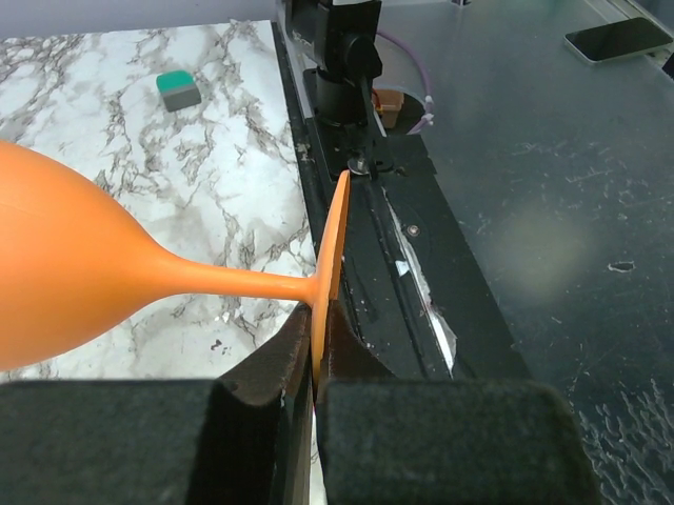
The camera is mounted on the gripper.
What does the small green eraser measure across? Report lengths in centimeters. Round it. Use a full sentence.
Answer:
A grasp on the small green eraser requires a jaw opening of about 4cm.
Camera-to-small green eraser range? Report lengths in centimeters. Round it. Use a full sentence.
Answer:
As far as I can tell, the small green eraser is 49cm from the camera.
